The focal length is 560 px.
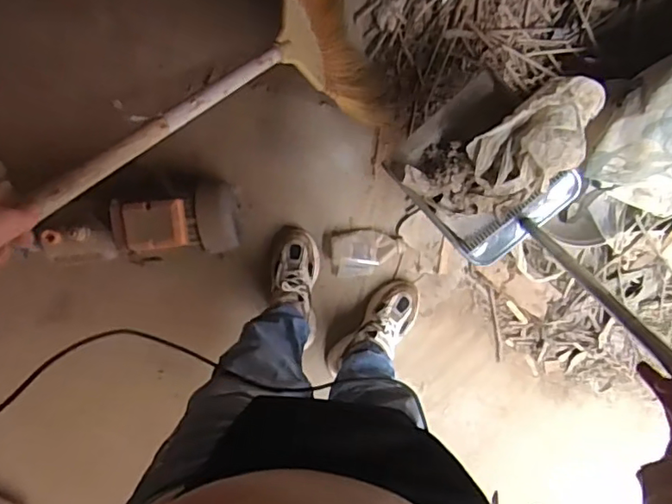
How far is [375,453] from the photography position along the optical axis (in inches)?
16.66

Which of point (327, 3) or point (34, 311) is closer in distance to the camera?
point (327, 3)

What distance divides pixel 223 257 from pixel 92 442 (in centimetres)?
51.4

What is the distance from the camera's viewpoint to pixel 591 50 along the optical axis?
106.2cm

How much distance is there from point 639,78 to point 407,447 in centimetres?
87.2

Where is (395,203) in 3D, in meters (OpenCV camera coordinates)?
(0.127, -0.104, 1.199)

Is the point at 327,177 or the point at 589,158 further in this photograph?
the point at 327,177

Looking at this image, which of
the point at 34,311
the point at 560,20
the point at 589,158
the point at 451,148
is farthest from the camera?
the point at 34,311

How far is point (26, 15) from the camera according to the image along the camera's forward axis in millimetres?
1118

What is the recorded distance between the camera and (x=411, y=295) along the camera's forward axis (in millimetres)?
1171

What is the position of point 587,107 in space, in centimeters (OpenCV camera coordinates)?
(39.5, -22.7, 86.6)

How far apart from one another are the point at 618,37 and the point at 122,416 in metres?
1.30

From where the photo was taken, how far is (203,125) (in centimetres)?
120.1

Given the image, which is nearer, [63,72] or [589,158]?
[589,158]

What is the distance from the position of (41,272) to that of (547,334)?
108.7cm

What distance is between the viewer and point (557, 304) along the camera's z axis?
1158 mm

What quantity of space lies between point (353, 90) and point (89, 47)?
549 mm

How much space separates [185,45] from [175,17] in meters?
0.06

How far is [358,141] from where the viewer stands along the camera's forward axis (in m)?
1.19

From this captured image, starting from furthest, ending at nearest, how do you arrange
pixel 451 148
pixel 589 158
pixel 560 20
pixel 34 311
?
1. pixel 34 311
2. pixel 560 20
3. pixel 589 158
4. pixel 451 148

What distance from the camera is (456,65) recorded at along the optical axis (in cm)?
113.1

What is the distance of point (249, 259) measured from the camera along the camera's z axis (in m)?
1.25

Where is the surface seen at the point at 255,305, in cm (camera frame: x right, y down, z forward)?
(-17.5, 11.6, 124.7)
